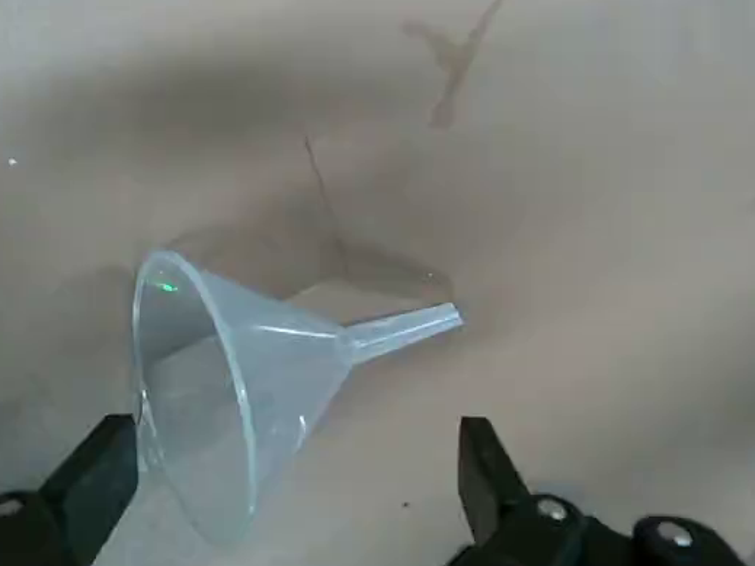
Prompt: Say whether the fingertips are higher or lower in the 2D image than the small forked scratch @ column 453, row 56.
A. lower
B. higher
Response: A

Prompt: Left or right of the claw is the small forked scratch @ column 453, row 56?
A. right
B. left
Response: A

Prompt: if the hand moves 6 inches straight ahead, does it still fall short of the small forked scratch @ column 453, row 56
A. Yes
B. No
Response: B

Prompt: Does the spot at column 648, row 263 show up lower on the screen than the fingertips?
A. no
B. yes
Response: A

